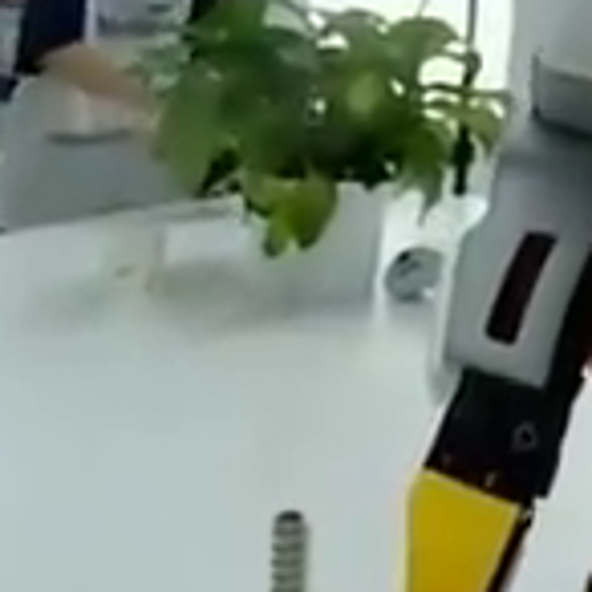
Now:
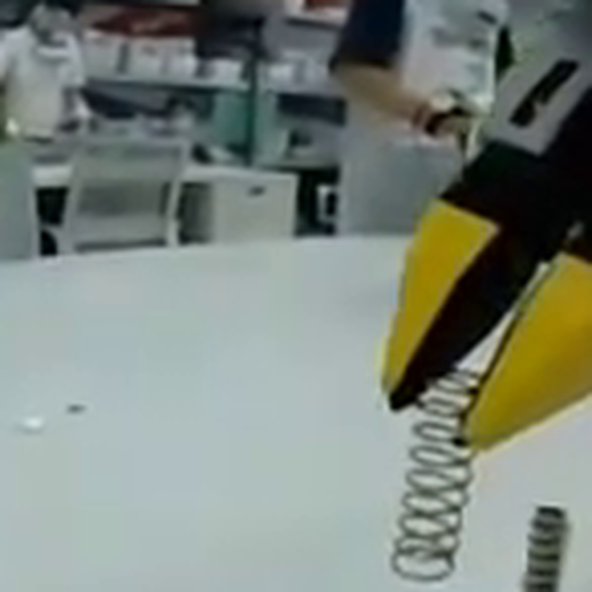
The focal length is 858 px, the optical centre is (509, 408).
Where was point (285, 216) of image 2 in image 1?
out of view
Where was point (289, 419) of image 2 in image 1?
out of view
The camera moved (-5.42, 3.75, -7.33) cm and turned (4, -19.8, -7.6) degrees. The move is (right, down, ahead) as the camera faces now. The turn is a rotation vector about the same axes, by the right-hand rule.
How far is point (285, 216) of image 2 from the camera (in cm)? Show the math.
Match in image 1: out of view, so can't triangulate
Depth by eye ≈ 339.4 cm
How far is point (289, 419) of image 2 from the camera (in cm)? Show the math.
Match in image 1: out of view, so can't triangulate
Depth by eye ≈ 52.9 cm
